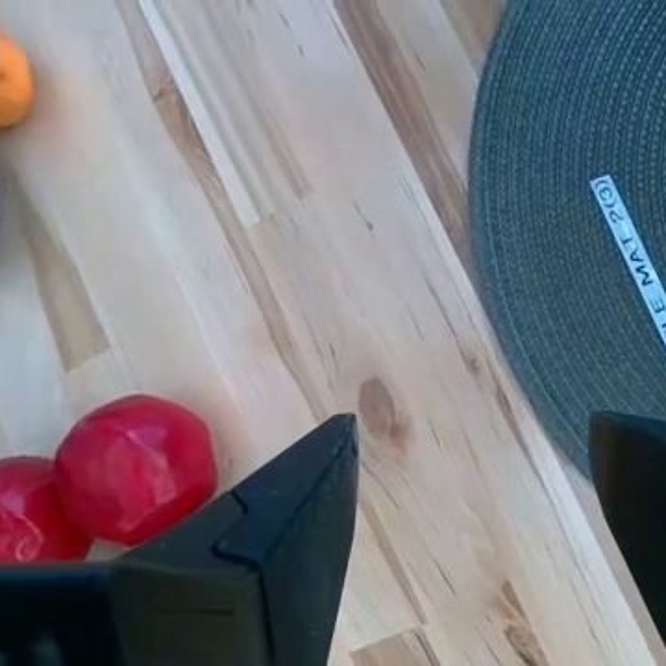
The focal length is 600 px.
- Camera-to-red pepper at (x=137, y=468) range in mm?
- 252 mm
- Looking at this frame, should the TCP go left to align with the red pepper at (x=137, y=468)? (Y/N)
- Y
